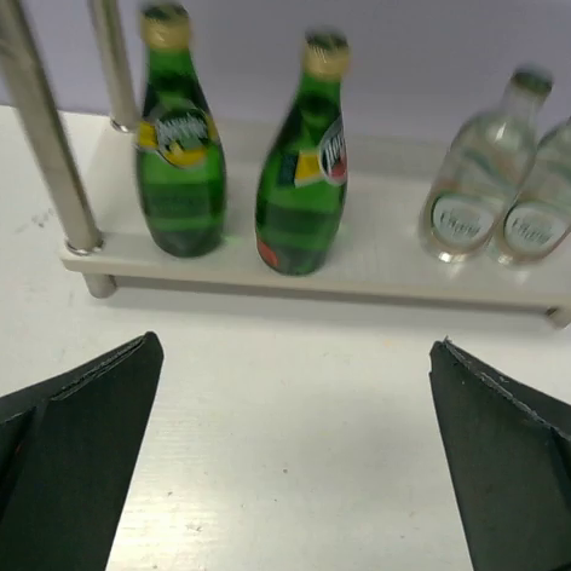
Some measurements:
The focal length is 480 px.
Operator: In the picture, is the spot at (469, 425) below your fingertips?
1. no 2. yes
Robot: 2
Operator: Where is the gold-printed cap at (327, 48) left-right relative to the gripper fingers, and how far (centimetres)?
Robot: 1.1cm right.
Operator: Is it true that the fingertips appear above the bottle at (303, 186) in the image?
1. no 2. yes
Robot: 1
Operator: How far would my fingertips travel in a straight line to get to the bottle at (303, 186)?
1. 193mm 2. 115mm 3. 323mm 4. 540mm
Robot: 1
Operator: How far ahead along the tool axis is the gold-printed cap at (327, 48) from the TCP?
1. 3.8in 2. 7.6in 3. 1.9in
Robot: 2
